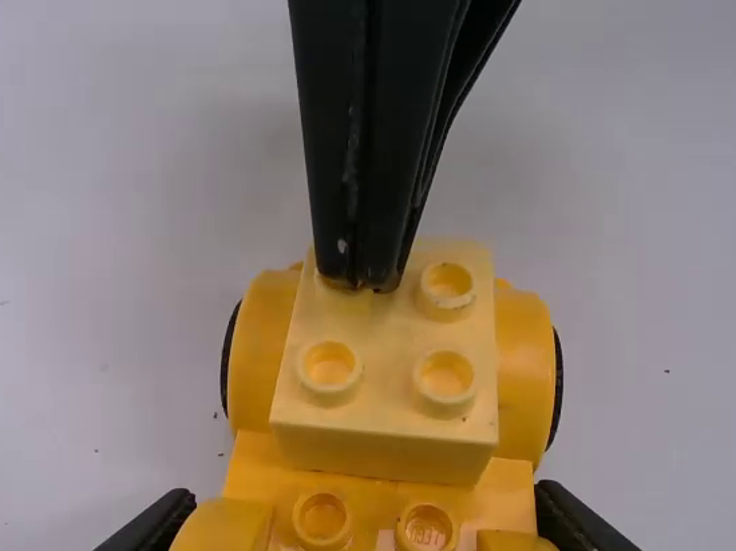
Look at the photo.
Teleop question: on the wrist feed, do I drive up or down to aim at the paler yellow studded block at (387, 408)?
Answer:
up
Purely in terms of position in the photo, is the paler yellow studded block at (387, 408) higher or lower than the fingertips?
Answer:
higher
